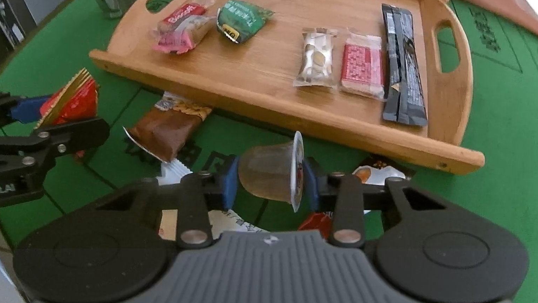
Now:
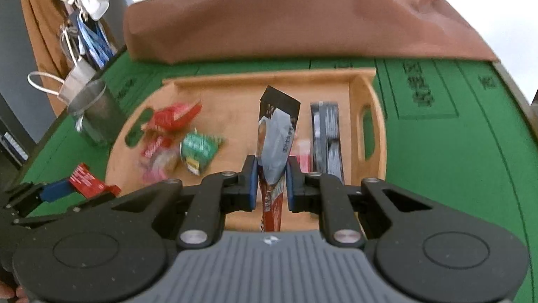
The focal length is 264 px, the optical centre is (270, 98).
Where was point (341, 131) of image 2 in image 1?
[414, 39]
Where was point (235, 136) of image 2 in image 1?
[287, 16]
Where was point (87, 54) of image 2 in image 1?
out of view
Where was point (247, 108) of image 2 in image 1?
out of view
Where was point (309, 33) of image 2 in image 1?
out of view
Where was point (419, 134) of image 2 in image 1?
[489, 74]
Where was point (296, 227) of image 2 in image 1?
[369, 126]
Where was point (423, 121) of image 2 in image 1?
[491, 63]
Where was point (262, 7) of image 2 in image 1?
out of view
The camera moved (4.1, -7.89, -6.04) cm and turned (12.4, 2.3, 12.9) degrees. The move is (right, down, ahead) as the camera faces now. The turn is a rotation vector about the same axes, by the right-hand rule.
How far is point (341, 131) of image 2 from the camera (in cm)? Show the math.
Match in image 1: (414, 39)
Lens distortion: too large to triangulate
Depth: about 31.9 cm
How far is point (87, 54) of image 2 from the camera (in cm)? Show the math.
Match in image 1: out of view, so can't triangulate
Depth: about 87.3 cm
